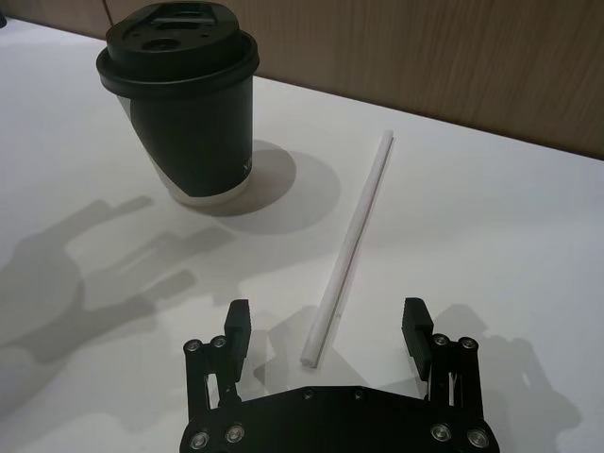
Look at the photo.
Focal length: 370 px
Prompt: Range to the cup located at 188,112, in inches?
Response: 7.8

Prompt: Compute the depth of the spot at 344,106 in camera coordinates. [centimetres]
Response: 36.2

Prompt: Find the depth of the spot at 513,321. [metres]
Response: 0.200

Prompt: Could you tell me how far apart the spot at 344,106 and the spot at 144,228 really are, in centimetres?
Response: 22.1

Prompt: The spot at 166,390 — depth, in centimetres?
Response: 17.3

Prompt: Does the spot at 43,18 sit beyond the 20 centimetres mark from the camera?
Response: yes

